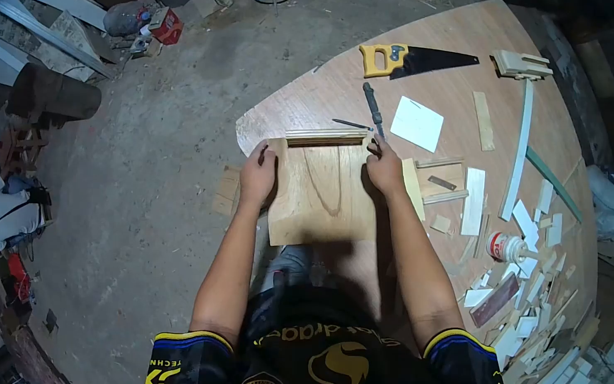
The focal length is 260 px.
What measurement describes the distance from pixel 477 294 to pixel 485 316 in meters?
0.108

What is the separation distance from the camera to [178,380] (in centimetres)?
21.1

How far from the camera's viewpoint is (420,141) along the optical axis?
2.026 ft

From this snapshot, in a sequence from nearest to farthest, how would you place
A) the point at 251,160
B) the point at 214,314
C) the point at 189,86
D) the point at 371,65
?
the point at 214,314, the point at 251,160, the point at 371,65, the point at 189,86

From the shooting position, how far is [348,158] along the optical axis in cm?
61.8

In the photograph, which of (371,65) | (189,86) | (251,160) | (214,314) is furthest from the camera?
(189,86)

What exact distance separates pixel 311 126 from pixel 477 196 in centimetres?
51.0

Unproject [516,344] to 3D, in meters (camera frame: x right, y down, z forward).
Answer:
(0.874, 0.607, 0.642)

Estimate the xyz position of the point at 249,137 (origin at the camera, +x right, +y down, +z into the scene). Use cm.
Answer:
(-14.2, -13.8, 62.0)

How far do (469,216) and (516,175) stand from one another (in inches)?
9.70

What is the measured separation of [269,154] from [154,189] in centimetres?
124.7

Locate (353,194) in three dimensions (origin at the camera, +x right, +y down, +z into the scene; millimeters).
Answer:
(114, 5, 622)

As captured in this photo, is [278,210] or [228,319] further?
[278,210]

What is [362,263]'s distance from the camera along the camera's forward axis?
0.633m

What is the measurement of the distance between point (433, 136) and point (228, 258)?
0.585 m

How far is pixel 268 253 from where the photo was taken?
1387mm

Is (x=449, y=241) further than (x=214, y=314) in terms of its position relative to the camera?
Yes

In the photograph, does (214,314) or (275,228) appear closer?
(214,314)

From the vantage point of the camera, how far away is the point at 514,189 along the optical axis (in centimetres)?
61.8

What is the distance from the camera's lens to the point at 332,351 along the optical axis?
28.7cm

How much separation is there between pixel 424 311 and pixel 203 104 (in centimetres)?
148.8

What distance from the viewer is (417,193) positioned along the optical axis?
0.607 meters

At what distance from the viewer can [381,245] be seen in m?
0.635
